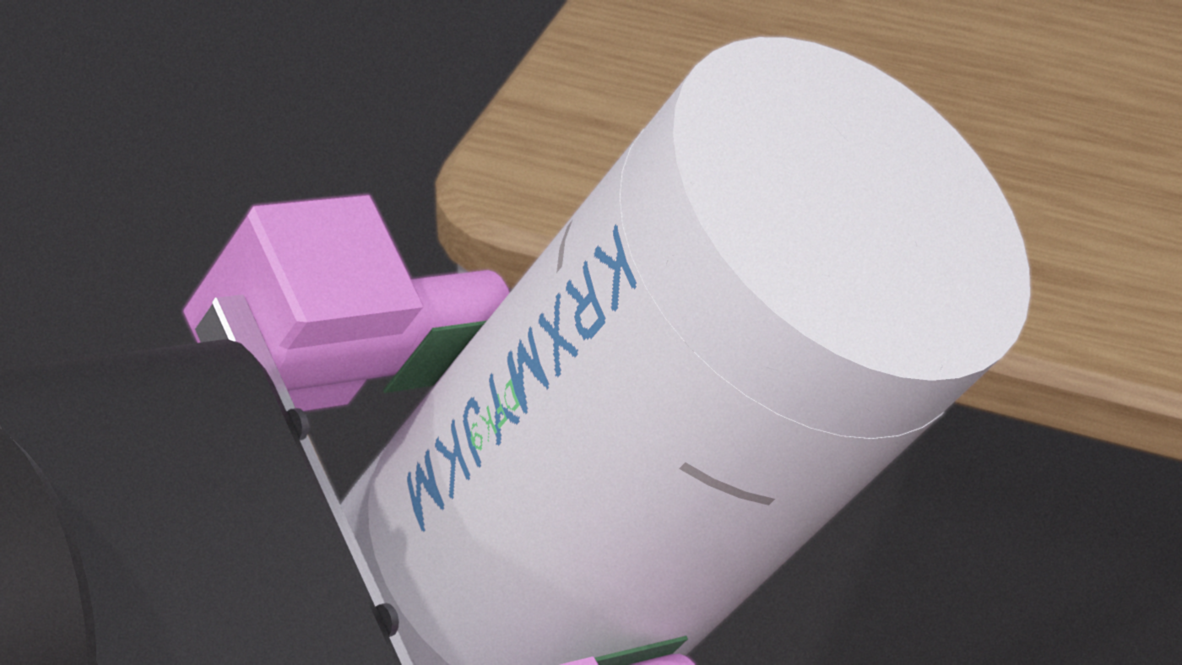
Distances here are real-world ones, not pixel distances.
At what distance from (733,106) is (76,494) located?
107mm

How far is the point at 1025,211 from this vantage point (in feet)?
3.395

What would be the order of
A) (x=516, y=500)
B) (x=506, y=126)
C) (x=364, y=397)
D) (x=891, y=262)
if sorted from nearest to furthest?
1. (x=891, y=262)
2. (x=516, y=500)
3. (x=506, y=126)
4. (x=364, y=397)

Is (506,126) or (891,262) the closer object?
(891,262)

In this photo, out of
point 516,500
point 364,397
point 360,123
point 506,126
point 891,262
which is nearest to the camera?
point 891,262

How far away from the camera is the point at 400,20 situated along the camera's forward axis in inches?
78.04

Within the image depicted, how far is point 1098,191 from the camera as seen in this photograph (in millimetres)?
1045

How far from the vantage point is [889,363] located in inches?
14.58

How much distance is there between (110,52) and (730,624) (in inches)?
27.75

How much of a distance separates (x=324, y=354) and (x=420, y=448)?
0.069ft

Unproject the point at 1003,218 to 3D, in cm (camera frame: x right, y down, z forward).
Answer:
(6.1, -1.7, 40.1)

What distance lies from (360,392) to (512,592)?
49.15 inches

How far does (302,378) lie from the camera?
0.431 metres

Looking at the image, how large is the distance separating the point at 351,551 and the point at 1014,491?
1.221 m

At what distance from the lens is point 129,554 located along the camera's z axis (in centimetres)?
37.9

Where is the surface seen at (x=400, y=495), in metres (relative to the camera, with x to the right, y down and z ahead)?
(-0.030, 0.026, 0.432)

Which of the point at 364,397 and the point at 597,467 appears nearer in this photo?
the point at 597,467

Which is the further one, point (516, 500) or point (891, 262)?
point (516, 500)

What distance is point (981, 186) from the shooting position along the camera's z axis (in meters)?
0.403

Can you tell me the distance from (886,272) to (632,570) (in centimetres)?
6.1

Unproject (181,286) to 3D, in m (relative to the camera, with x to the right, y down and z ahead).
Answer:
(-0.260, -0.029, 1.738)

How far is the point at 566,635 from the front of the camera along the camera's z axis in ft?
1.376

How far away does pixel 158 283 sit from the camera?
1.740 metres
